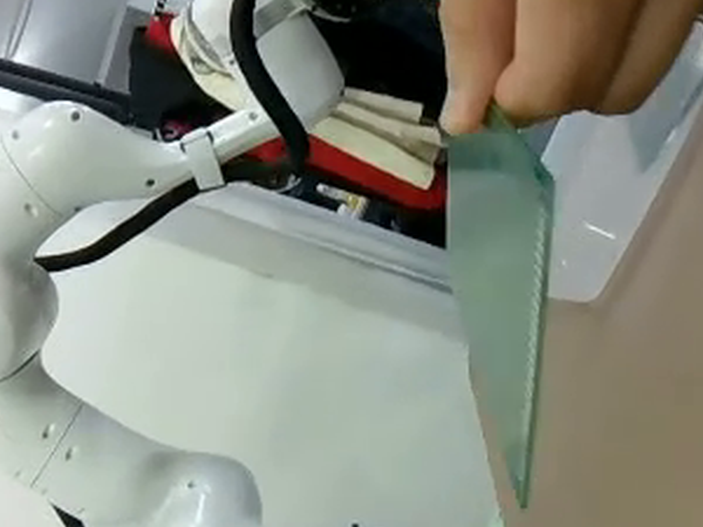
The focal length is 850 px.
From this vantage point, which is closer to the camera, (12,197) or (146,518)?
(12,197)

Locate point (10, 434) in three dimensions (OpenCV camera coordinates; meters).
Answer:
(-0.333, 0.164, 0.769)

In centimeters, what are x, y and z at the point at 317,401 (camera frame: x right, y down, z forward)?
(-7.9, 32.1, 195.3)

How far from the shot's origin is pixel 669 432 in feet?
1.600

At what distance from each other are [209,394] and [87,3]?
3.611 meters

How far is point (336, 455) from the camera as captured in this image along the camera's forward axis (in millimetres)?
2015

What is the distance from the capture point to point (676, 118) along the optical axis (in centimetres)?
59.4

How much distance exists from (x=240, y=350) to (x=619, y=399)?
1.416m

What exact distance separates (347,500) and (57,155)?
1.518 m

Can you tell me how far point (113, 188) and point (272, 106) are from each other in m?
0.199

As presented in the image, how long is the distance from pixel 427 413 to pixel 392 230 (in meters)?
0.563

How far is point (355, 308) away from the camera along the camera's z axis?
1.864 m

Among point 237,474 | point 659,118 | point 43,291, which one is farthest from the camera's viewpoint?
point 237,474

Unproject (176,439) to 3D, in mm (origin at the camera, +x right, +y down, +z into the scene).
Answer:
(-424, 424, 1996)

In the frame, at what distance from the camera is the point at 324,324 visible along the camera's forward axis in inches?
74.03

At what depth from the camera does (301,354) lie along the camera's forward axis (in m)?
1.907

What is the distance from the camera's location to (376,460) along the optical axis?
2.018m

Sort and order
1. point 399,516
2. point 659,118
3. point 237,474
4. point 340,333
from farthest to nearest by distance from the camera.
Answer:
point 399,516
point 340,333
point 237,474
point 659,118

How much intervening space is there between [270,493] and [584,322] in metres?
1.539

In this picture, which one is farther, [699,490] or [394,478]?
[394,478]

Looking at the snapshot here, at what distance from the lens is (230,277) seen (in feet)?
6.046

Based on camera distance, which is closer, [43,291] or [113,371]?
[43,291]

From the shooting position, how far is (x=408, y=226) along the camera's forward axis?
237.1cm
